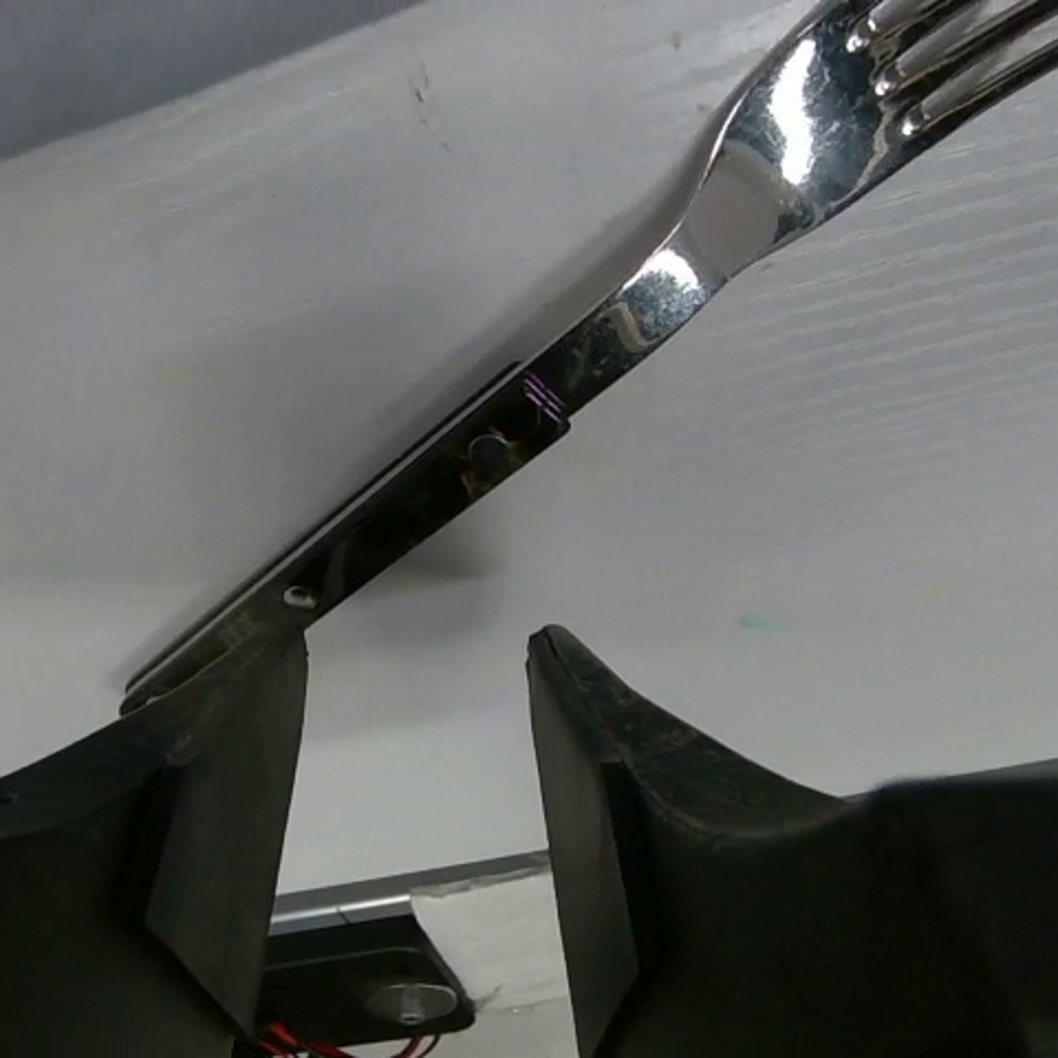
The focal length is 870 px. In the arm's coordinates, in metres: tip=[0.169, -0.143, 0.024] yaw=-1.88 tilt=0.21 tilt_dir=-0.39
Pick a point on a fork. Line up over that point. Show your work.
Fork: pixel (867, 87)
Going straight down, the gripper lands at: (416, 575)
Error right in the picture ~ 0.058 m
Error up in the picture ~ 0.084 m
Picture right, in the arm's axes = (cos(yaw), sin(yaw)) = (cos(-1.88), sin(-1.88)) = (-0.304, -0.953)
Picture up, in the arm's axes = (-sin(yaw), cos(yaw)) = (0.953, -0.304)
Move = error right * picture right + error up * picture up = 0.058 * (-0.304, -0.953) + 0.084 * (0.953, -0.304) = (0.062, -0.081) m
Target = tip + move = (0.169, -0.143) + (0.062, -0.081) = (0.231, -0.224) m
Length of the move = sqrt(0.062**2 + (-0.081)**2) = 0.102 m
Already lined up (within 0.02 m)? 0.102 >= 0.02, so no
